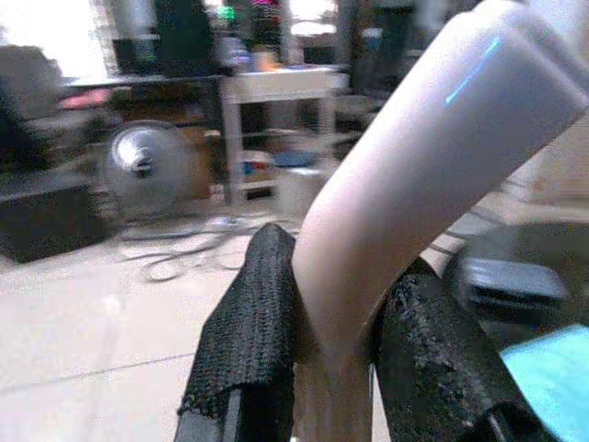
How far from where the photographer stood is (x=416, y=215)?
6.5 centimetres

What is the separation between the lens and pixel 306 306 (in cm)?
7.3

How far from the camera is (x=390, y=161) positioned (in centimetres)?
6.5

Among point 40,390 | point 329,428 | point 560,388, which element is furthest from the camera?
point 40,390

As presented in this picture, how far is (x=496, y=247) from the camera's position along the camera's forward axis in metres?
0.824

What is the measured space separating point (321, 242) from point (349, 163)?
16 millimetres

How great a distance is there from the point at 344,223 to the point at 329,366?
32 millimetres

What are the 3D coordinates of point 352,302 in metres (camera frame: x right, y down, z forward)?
(0.011, 0.016, 0.070)

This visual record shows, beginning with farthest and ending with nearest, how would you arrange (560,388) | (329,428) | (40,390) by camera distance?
(40,390) > (560,388) > (329,428)

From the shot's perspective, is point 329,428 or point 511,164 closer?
point 511,164

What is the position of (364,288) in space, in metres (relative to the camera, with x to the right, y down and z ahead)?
(0.013, 0.013, 0.069)

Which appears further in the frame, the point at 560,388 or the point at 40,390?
the point at 40,390

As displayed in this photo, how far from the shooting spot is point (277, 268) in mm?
73

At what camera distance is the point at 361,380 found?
8.2 centimetres

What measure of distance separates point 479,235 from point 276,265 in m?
0.900

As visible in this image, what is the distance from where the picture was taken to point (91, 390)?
951 mm

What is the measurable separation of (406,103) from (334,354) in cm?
5.1

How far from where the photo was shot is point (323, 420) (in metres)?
0.087

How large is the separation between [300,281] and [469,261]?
31.35 inches

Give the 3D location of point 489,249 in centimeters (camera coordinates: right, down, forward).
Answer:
(42.3, 6.4, 81.5)

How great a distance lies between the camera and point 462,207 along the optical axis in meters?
0.066
